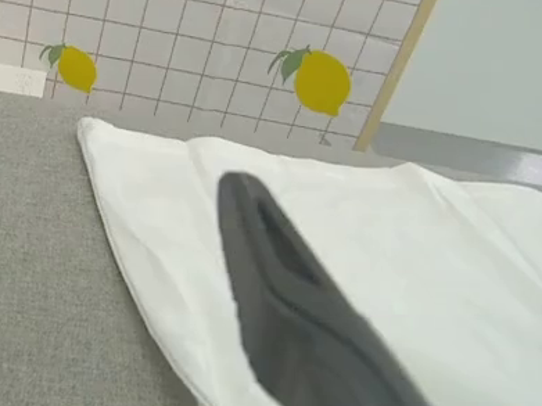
(1) What's the distance between the garment at pixel x=488, y=340 and the spot at pixel x=470, y=367?
Solution: 2.3 cm
(2) Distance to the spot at pixel x=97, y=205 exceeds distance to the spot at pixel x=189, y=306 by how much?
A: 2.2 cm
B: 4.2 cm
Solution: B
(3) How far are the spot at pixel x=86, y=360 and the spot at pixel x=180, y=36 from each other?
A: 34.3 cm
B: 288.8 cm
C: 141.9 cm
D: 69.8 cm
Solution: D
(4) Could you tell me how far apart the spot at pixel x=513, y=394 and the spot at pixel x=168, y=351 really are?
A: 4.1 cm
B: 13.8 cm
C: 6.1 cm
D: 9.2 cm
Solution: B
(5) Please determine whether the garment at pixel x=488, y=340 is closer to the camera than the spot at pixel x=168, y=351.
A: Yes
B: No
Solution: B
(6) Work out how far the spot at pixel x=470, y=367 is from the camera's viewpoint.
A: 14.4 cm
B: 6.7 cm
C: 3.2 cm
D: 30.7 cm
Solution: D
